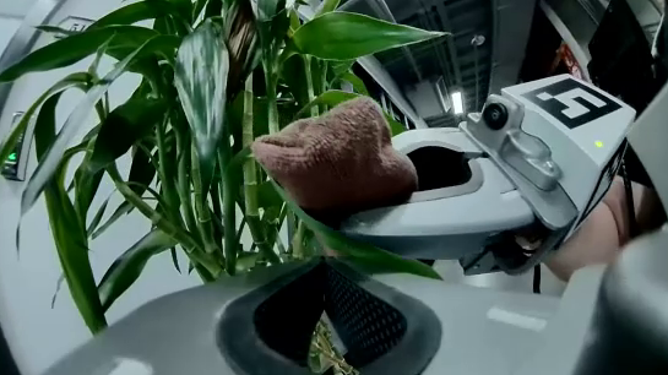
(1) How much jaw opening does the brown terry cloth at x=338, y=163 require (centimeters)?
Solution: 4.9 cm
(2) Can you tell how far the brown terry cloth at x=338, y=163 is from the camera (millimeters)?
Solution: 66 mm
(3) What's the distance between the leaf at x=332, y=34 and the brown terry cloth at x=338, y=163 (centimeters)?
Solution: 19.7 cm
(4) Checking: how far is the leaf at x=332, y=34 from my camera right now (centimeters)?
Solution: 18.9 cm
